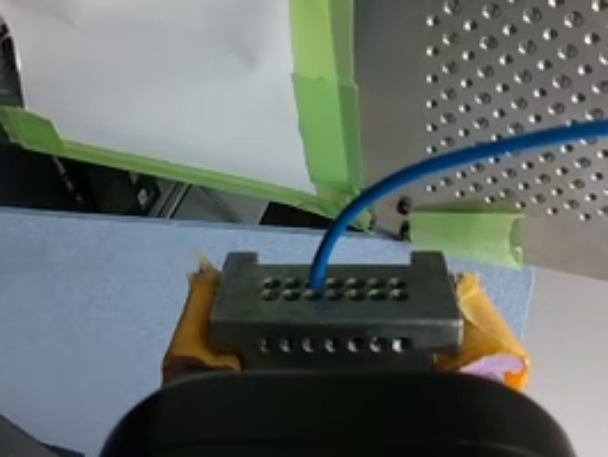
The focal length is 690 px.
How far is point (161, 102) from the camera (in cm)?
51.1
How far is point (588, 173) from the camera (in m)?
0.416
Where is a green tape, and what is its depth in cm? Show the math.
Position in the image: (469, 233)
Endpoints: (412, 233), (513, 240)
Size in pixels = √((513 − 412)² + (240 − 233)²) = 101 px
True size ≈ 7.4 cm
Distance from the camera = focal length × true size / size in pixels = 690 × 7.4 / 101 = 50.6 cm
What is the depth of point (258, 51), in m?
0.429
